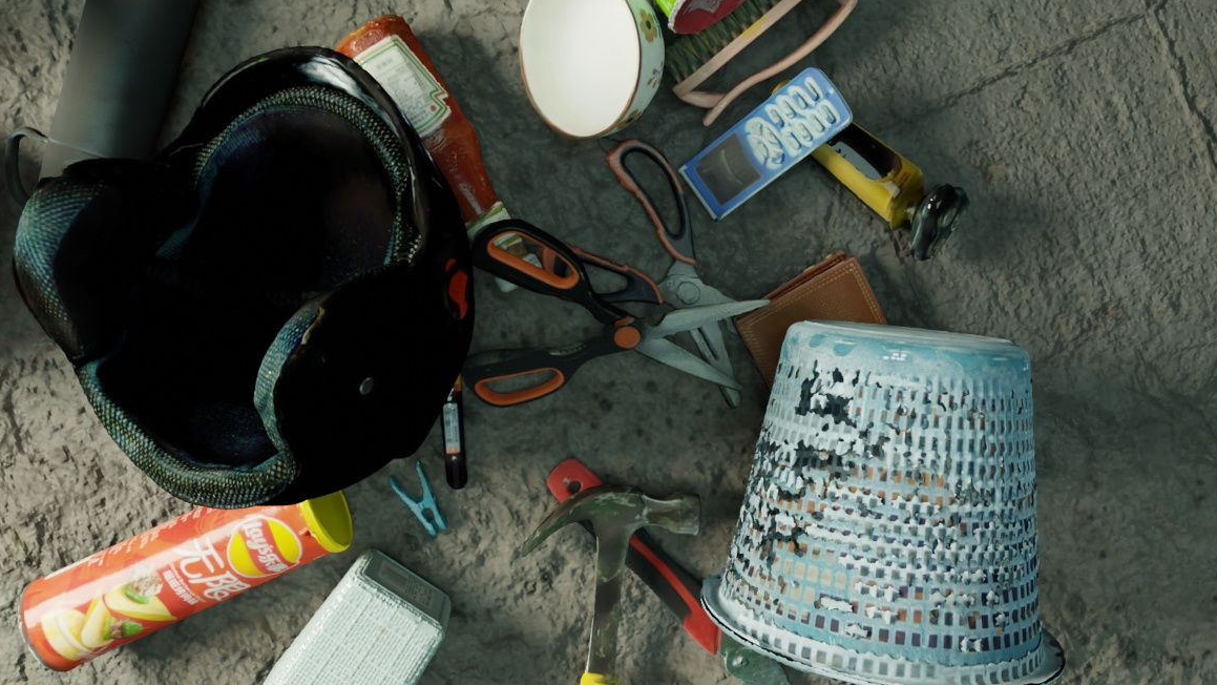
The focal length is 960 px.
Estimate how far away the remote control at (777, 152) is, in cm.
68.5
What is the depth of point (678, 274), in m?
0.708
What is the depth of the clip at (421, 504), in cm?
71.5
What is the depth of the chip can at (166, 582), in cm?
67.9
